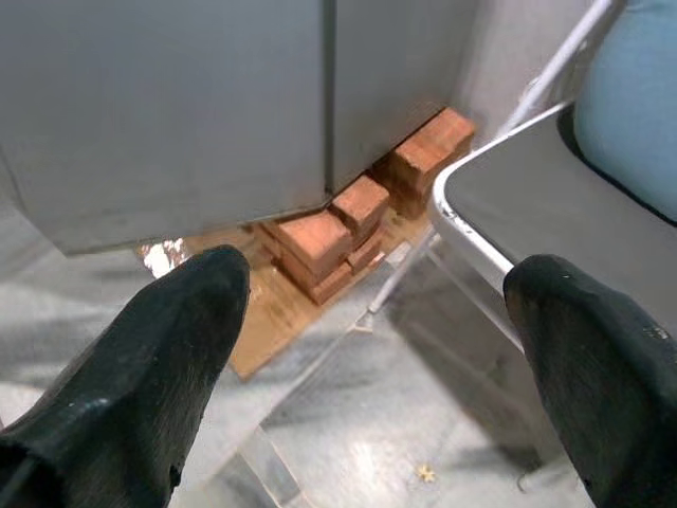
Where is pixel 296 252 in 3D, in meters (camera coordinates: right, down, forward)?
(-0.081, 0.008, 0.827)

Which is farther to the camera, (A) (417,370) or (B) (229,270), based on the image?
(A) (417,370)

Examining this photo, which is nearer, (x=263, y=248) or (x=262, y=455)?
(x=262, y=455)

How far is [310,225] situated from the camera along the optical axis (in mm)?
810

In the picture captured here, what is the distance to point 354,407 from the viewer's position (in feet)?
2.693

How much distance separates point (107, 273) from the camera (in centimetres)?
97.1

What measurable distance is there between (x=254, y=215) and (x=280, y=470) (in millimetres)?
455

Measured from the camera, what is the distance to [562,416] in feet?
0.266

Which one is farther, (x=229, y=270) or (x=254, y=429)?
(x=254, y=429)

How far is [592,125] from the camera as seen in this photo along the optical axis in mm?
572

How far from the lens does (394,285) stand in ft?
2.886

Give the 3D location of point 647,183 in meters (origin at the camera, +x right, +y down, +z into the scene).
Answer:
(0.394, -0.082, 0.543)

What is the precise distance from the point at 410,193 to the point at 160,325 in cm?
92.1

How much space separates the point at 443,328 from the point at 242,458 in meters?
0.470

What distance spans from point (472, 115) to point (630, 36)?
0.479m

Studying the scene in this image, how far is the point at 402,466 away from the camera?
77.0 centimetres

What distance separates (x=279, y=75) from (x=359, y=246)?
0.443m

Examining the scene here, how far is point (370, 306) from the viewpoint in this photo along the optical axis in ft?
3.026

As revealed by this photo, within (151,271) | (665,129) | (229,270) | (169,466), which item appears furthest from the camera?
(151,271)

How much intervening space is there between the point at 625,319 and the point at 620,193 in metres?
0.614

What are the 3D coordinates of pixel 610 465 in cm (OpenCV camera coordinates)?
(4.3, 3.4, 6.7)

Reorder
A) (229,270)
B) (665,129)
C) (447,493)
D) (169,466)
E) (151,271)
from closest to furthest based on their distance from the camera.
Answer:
(169,466), (229,270), (665,129), (447,493), (151,271)

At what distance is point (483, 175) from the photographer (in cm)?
58.2
